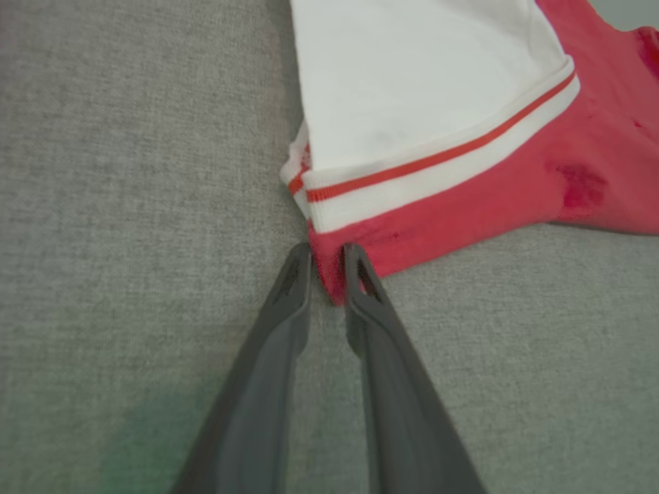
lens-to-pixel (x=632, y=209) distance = 17.0 centimetres
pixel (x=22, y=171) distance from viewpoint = 8.0 centimetres
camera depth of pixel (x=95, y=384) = 7.6 centimetres
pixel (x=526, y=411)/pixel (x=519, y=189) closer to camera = pixel (x=526, y=411)
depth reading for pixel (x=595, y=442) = 13.2 centimetres
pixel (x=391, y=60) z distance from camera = 13.5 centimetres
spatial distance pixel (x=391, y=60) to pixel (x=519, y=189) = 7.6 centimetres
